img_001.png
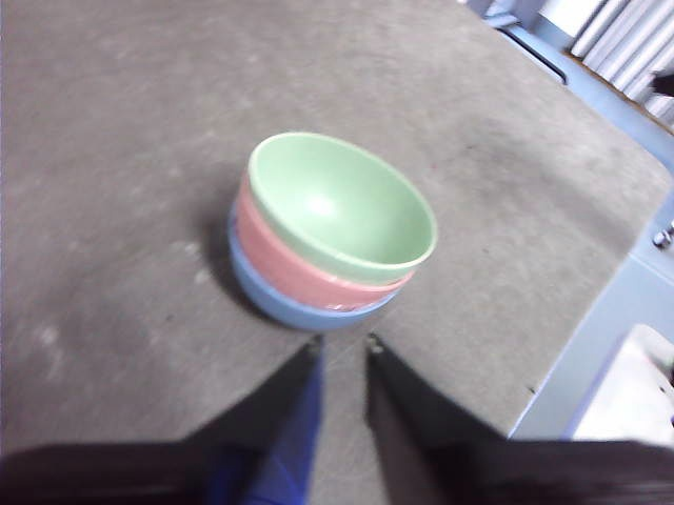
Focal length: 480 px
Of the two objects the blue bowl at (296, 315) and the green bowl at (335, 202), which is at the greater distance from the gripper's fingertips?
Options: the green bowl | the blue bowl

the green bowl

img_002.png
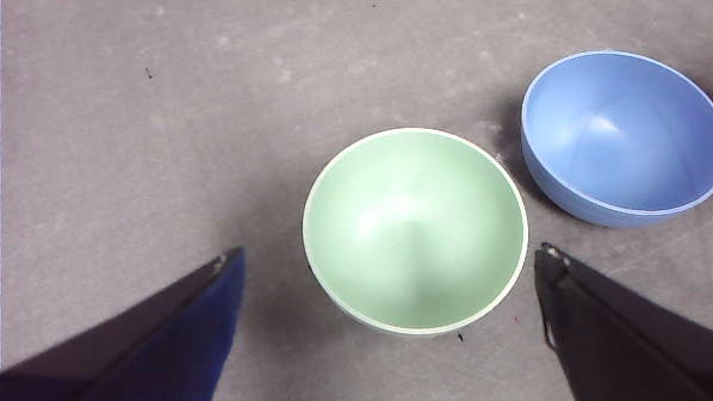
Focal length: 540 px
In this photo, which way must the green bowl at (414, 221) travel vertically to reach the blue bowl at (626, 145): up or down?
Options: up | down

up

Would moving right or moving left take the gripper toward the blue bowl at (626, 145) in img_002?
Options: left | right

right

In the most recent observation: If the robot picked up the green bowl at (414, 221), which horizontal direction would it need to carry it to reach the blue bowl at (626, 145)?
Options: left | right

right

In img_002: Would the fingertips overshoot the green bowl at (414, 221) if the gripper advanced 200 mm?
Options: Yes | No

No

